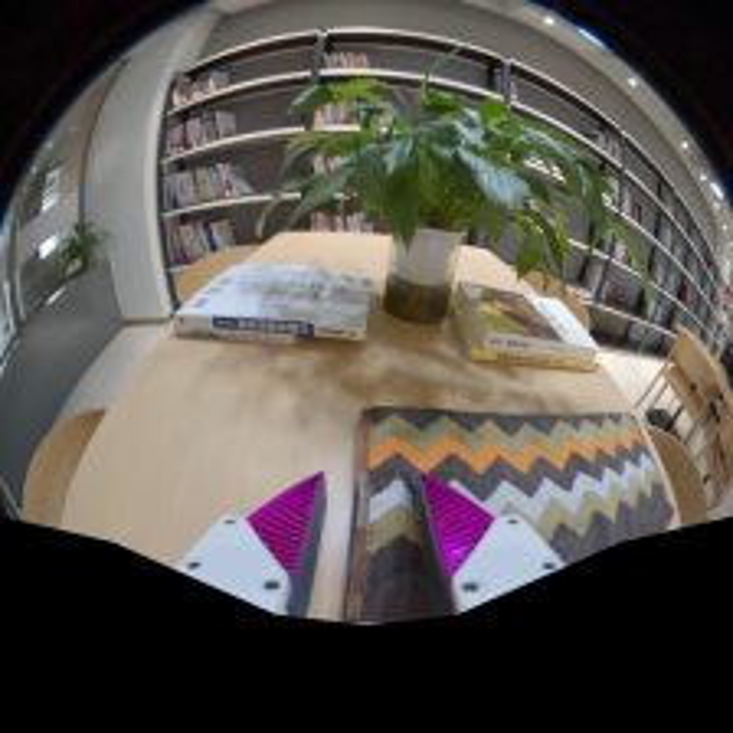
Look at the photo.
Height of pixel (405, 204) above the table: 0.168 m.
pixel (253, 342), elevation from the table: 0.000 m.
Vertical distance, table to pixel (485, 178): 0.203 m.
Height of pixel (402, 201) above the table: 0.171 m.
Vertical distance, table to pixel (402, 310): 0.017 m.
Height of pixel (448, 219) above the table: 0.148 m.
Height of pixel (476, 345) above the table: 0.017 m.
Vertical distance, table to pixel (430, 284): 0.059 m.
